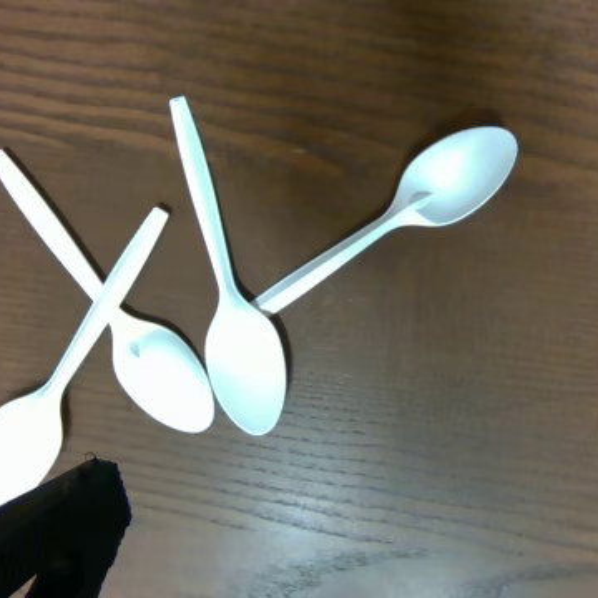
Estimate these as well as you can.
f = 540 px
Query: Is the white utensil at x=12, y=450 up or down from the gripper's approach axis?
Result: down
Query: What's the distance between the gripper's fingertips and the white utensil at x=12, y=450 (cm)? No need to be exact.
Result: 24
